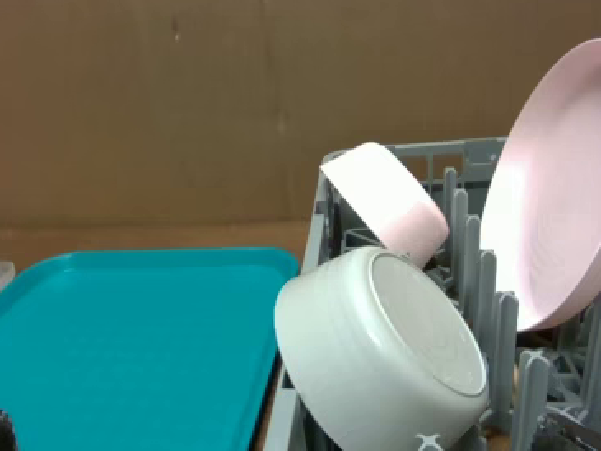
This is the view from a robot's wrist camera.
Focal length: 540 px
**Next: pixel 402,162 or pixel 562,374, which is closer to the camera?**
Pixel 562,374.

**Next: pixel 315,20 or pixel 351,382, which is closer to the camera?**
Pixel 351,382.

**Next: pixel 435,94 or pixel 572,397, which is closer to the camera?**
Pixel 572,397.

